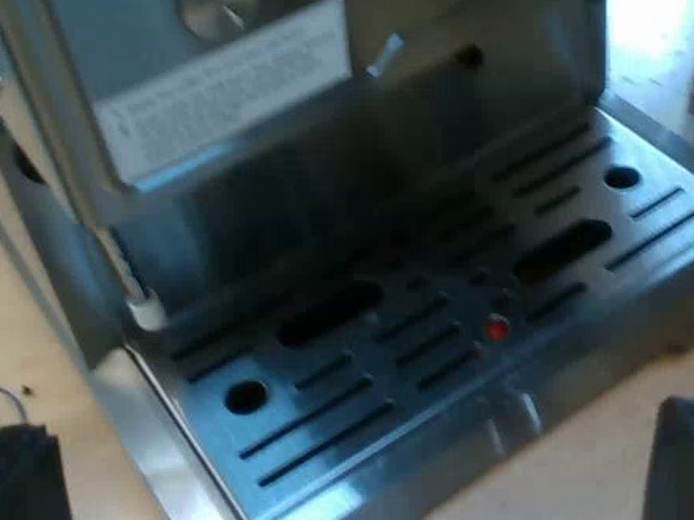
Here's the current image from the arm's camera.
### Between the espresso machine near (450, 260) and pixel (207, 123), which is further from where the shot was taken?
The espresso machine near (450, 260)

### What's the distance from my viewpoint to pixel (120, 278) (cm)?
40cm

### Estimate the camera's range to pixel (33, 369). Give it in cm.
50cm

### Along the viewing direction, how far away is pixel (70, 59) (cm)?
21cm

### If I'm looking through this camera, how far away is pixel (199, 418) (cm)?
41cm

### Could you check which is nearer to the camera, pixel (477, 150) or pixel (341, 367)?
Pixel (341, 367)

### How far is pixel (120, 278) from the espresso machine near (450, 260) (cm)?
16cm

